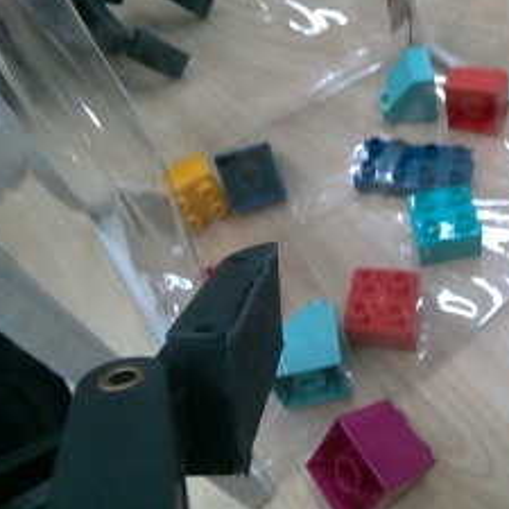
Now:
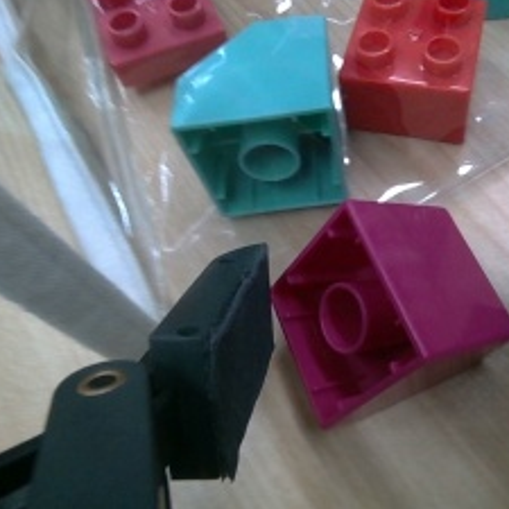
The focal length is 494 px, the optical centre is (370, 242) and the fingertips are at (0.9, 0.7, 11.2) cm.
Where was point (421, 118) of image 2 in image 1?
[391, 343]
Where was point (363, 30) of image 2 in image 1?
[353, 300]
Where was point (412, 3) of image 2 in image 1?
[379, 281]
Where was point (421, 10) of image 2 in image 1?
[384, 285]
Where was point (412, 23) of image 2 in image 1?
[379, 295]
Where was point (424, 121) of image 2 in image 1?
[392, 344]
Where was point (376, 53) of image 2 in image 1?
[361, 315]
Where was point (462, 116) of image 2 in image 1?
[413, 341]
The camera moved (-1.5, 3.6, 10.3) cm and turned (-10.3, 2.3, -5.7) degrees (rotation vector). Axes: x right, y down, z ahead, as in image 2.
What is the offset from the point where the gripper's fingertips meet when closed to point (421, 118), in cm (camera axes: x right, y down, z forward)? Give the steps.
Match in image 1: (391, 343)
Lens distortion: small
Corrected for the turn = (391, 343) rotated by (10.3, -2.3, 5.7) degrees = (365, 253)
Disparity in y = 253 - 118 = 135 px
Pixels from centre = 253 - 242 = 11 px
Depth = (focal length × move down - pixels from centre × move ahead) / disparity = (494 × 3.6 - 11 × 10.3) / 135 = (1778.4 - 113.3) / 135 = 1665.1 / 135 = 12.3 cm
Right of the camera = (x - centre x) × depth / focal length = (421 - 370) × 12.3 / 494 = 1.3 cm
Down from the camera = (y - centre y) × depth / focal length = (118 - 242) × 12.3 / 494 = -3.1 cm
From the fingertips = (right, down, depth) - fingertips = (1.3, -3.1, 12.3) - (0.9, 0.7, 11.2) = (0.4, -3.8, 1.1) cm
Between the fingers? no
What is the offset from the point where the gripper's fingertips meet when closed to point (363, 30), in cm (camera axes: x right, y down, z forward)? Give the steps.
Match in image 1: (353, 300)
Lens distortion: small
Corrected for the turn = (353, 300) rotated by (10.3, -2.3, 5.7) degrees = (332, 208)
Disparity in y = 208 - 30 = 178 px
Pixels from centre = 208 - 242 = -34 px
Depth = (focal length × move down - pixels from centre × move ahead) / disparity = (494 × 3.6 - (-34) × 10.3) / 178 = (1778.4 - (-350.2)) / 178 = 2128.6 / 178 = 12.0 cm
Right of the camera = (x - centre x) × depth / focal length = (363 - 370) × 12.0 / 494 = -0.2 cm
Down from the camera = (y - centre y) × depth / focal length = (30 - 242) × 12.0 / 494 = -5.1 cm
From the fingertips = (right, down, depth) - fingertips = (-0.2, -5.1, 12.0) - (0.9, 0.7, 11.2) = (-1.1, -5.8, 0.8) cm
Between the fingers? no
